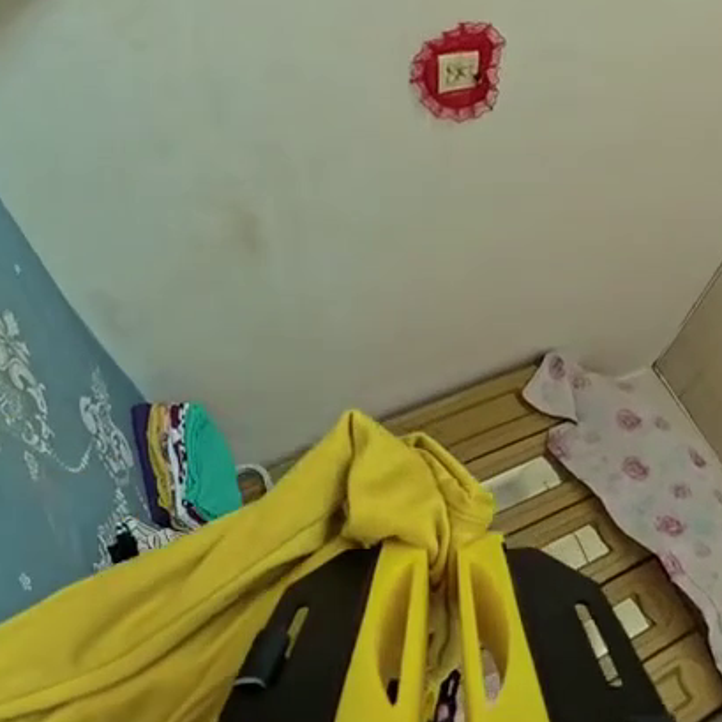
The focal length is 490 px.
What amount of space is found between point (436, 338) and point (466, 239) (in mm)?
551

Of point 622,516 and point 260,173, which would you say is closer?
point 260,173

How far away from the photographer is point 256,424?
229.7cm

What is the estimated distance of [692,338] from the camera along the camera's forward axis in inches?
111.56

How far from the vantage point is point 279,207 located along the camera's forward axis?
5.166 feet

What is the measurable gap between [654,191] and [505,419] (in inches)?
52.64

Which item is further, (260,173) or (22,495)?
(260,173)

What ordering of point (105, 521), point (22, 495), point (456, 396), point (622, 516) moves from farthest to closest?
point (456, 396) > point (622, 516) > point (105, 521) > point (22, 495)

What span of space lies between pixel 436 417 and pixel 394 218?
117.4 centimetres

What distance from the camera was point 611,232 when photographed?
213.2 centimetres

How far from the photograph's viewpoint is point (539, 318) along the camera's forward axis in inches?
97.71

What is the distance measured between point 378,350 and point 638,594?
167.0 cm

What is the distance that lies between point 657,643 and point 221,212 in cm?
246.5

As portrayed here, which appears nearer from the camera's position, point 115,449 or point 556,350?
point 115,449

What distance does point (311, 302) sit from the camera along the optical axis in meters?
1.915

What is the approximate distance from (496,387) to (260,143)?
1.783m

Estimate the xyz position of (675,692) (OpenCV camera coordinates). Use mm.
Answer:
(1447, 1418, 1592)

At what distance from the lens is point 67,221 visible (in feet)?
4.253

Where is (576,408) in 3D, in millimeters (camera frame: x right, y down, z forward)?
(1130, 204, 2489)

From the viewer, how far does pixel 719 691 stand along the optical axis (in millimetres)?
1541

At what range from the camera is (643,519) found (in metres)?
2.023

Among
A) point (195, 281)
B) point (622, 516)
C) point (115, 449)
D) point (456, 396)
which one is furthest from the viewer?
point (456, 396)

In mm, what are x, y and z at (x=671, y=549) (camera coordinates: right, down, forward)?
(1431, 779, 1867)
